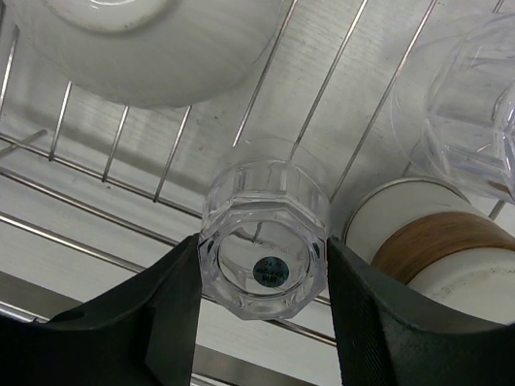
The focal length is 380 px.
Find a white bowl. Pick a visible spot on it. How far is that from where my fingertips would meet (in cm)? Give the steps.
Where the fingertips would meet: at (263, 235), depth ≈ 14.9 cm
White bowl: at (149, 28), depth ≈ 12.7 cm
Forward = object depth - fingertip depth = 12.7 - 14.9 = -2.2 cm
Right of the fingertips ≈ -3.8 cm
Down from the fingertips ≈ -7.2 cm
Total distance = sqrt(forward^2 + right^2 + down^2) = sqrt((-2.2)^2 + (-3.8)^2 + (-7.2)^2) = 8.4 cm
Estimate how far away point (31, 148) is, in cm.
22.0
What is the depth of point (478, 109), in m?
0.129
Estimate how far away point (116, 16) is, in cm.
12.2
